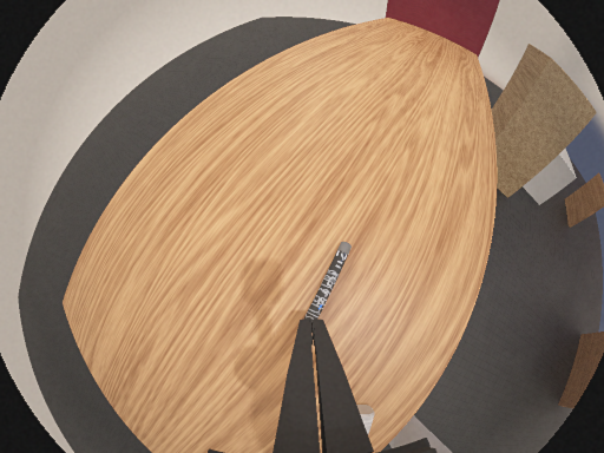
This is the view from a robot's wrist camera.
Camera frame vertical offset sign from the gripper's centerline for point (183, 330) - down
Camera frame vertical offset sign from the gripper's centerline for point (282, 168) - up
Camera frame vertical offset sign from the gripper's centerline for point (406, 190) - up
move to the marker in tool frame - 1.8 centimeters to the right / 0.9 centimeters up / 4.5 centimeters forward
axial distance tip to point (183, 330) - 2.9 centimeters
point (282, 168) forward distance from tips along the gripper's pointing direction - 13.4 centimeters
